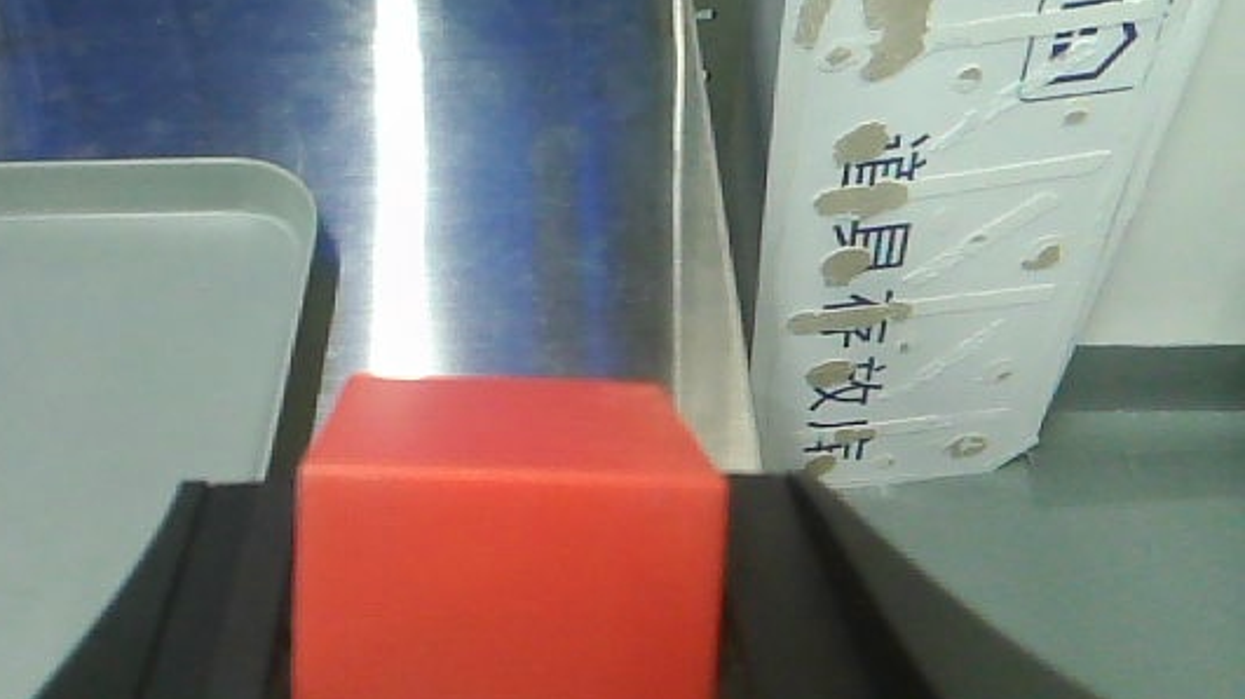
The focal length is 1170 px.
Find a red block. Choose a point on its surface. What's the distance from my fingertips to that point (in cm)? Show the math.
Where the fingertips would meet: at (498, 538), depth ≈ 12.0 cm
Red block: at (509, 601), depth ≈ 8.6 cm
Forward = object depth - fingertip depth = 8.6 - 12.0 = -3.4 cm
Right of the fingertips ≈ 0.1 cm
Down from the fingertips ≈ -0.4 cm
Distance = √(forward² + right² + down²) = √((-3.4)² + 0.1² + (-0.4)²) = 3.4 cm
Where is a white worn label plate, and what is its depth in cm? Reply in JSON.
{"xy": [985, 188], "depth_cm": 91.5}
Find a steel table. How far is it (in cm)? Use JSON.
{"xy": [448, 48], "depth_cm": 44.4}
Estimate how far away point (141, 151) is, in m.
0.419
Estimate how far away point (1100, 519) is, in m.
1.145
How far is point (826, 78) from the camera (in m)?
0.833
